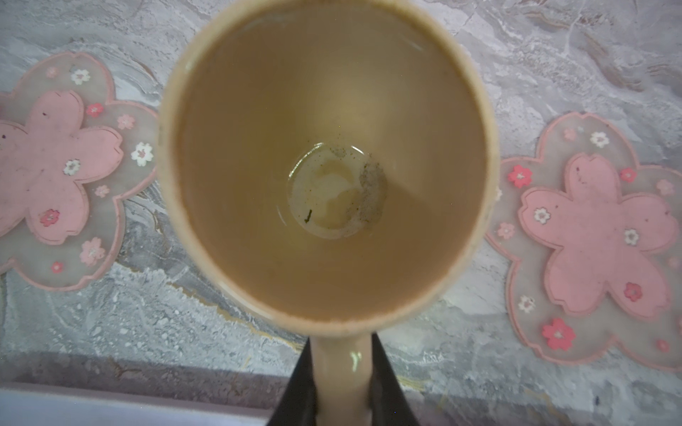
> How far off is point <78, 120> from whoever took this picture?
It's 6.4 inches away.
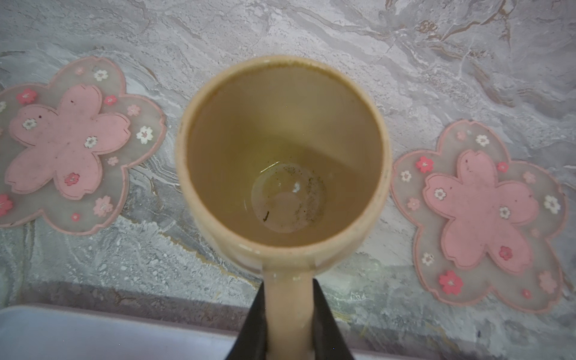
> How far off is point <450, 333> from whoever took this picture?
It's 6.0 inches away.
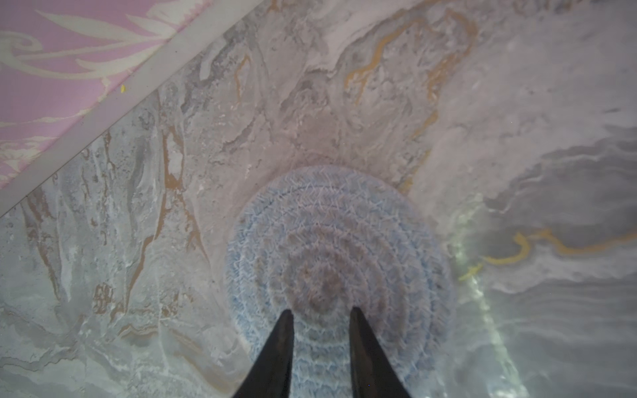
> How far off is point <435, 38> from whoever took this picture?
It's 3.6 inches away.
